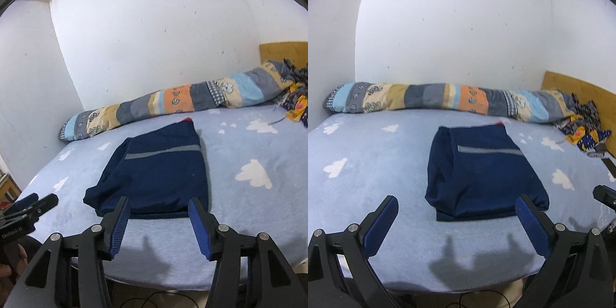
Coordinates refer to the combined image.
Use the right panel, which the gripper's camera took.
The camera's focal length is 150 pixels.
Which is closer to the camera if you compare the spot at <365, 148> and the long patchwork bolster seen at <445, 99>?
The spot at <365, 148>, by the look of it.

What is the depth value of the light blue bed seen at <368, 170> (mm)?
337mm or so.

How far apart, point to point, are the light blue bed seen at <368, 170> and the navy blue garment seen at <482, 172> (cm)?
It comes to 30.0cm.

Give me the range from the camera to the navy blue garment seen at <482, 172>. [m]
0.330m, roughly.

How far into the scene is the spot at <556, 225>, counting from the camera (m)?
It's roughly 0.066m from the lens.

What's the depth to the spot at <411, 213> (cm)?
25.9cm or so.

